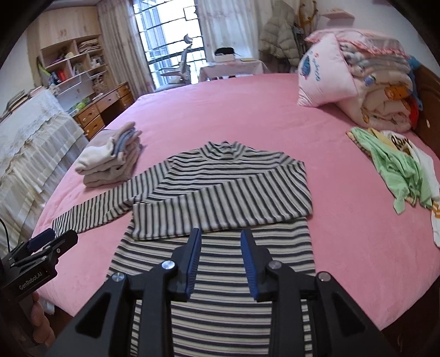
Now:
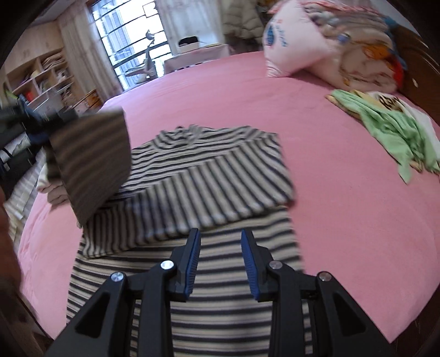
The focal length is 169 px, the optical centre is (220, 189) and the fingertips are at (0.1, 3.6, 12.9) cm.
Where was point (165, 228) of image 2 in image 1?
[217, 223]
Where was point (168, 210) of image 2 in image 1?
[219, 209]
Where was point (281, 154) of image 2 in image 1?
[305, 179]
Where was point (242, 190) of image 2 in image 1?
[276, 202]
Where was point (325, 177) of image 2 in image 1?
[335, 201]
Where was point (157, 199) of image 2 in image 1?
[210, 199]
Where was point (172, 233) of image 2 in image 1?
[224, 227]
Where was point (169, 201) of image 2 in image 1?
[221, 203]
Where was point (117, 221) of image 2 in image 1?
[171, 212]
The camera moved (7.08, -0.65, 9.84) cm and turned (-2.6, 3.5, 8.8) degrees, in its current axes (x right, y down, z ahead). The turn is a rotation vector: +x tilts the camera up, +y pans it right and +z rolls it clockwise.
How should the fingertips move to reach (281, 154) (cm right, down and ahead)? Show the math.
Match in image 1: (305, 179)
Lens distortion: too large to triangulate
Estimated depth ~ 30.1 cm
Right of the camera ~ 11.4 cm
Down from the camera ~ -6.6 cm
Offset = (right, down, depth) - fingertips = (11.4, -6.6, 30.1) - (0.1, 3.6, 12.9) = (11.3, -10.2, 17.2) cm
Between the fingers? no
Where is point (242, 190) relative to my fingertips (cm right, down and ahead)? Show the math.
Match in image 1: (276, 202)
Lens distortion: too large to triangulate
Estimated depth ~ 27.2 cm
Right of the camera = (x - centre x) * depth / focal length = (242 - 220) * 27.2 / 169 = 3.5 cm
Down from the camera = (y - centre y) * depth / focal length = (190 - 189) * 27.2 / 169 = 0.2 cm
Offset = (right, down, depth) - fingertips = (3.5, 0.2, 27.2) - (0.1, 3.6, 12.9) = (3.4, -3.4, 14.3) cm
Between the fingers? no
